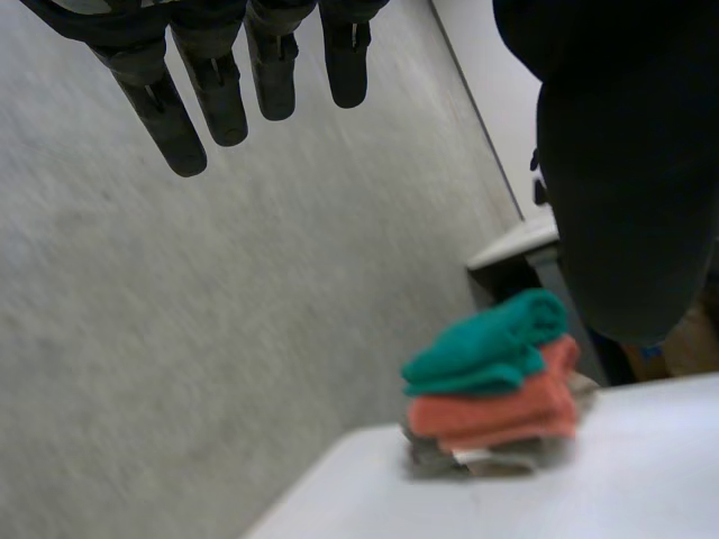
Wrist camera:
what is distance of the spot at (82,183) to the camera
About 68.3 cm
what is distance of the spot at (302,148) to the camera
About 116.5 cm
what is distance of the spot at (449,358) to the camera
About 59.9 cm
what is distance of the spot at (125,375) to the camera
About 64.5 cm
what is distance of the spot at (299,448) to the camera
About 85.0 cm
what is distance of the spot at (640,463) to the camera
About 48.2 cm
